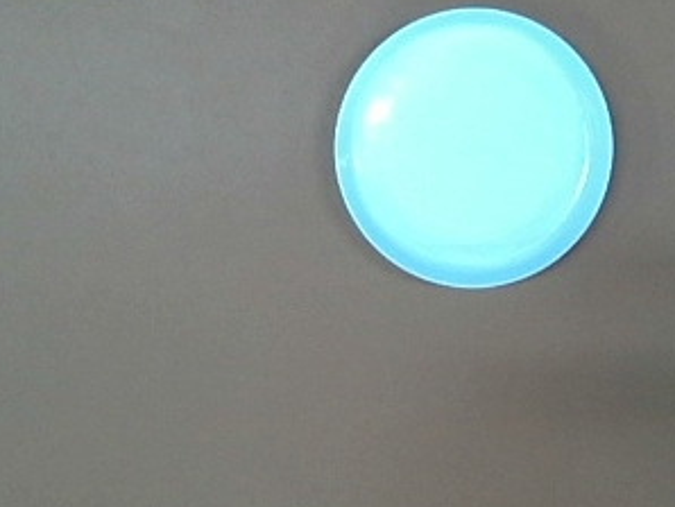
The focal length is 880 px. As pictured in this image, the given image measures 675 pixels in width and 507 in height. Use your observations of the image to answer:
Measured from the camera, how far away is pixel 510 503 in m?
0.62

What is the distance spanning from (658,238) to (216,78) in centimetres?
32.4

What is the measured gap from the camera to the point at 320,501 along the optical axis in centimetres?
64.1

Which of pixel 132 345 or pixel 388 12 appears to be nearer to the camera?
pixel 388 12

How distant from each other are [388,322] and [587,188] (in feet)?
0.55

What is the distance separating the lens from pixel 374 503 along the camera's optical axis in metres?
0.64

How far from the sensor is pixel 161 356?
642 millimetres

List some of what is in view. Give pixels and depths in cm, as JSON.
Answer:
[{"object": "pale blue plate", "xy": [476, 145], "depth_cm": 59.3}]

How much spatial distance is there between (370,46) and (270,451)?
29.5 centimetres

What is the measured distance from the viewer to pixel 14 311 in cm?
65.2

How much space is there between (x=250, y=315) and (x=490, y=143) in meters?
0.21

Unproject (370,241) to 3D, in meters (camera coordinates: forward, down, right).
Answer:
(0.615, -0.009, 0.024)

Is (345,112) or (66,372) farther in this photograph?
(66,372)

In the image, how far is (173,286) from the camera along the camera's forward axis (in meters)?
0.64

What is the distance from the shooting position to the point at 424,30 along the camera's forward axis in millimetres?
582

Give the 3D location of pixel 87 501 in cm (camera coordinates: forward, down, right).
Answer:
(66.2, 18.2, -18.1)

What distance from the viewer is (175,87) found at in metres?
0.62
